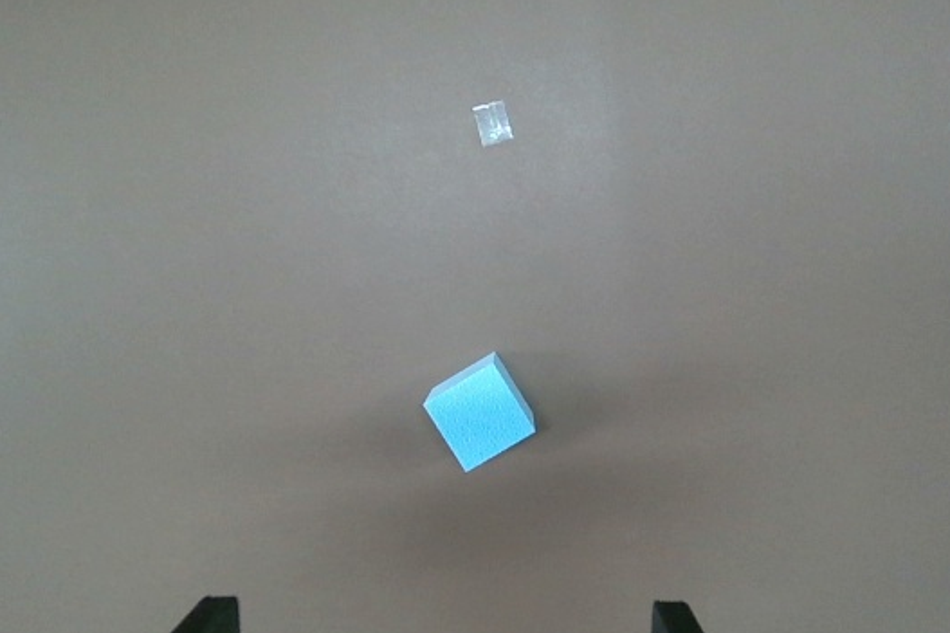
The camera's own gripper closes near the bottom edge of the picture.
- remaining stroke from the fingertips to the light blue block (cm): 34
